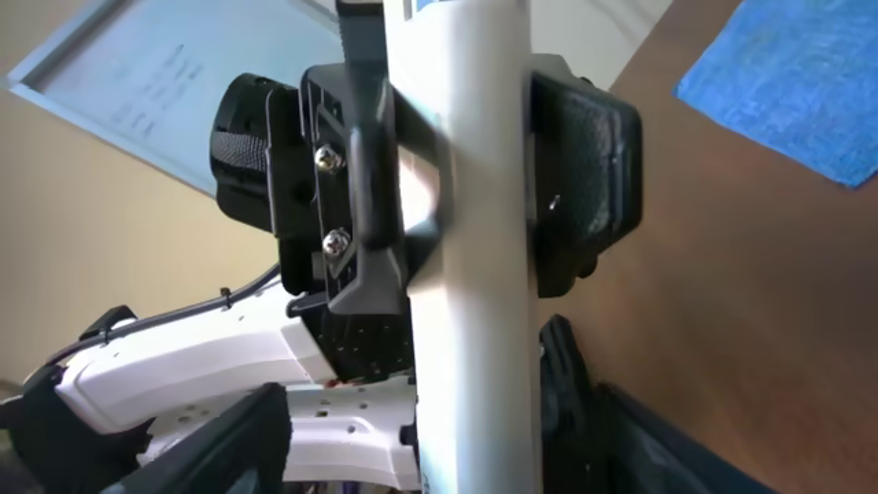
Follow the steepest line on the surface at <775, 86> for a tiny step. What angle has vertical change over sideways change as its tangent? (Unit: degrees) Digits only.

0

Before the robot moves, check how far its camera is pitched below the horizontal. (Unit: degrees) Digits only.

11

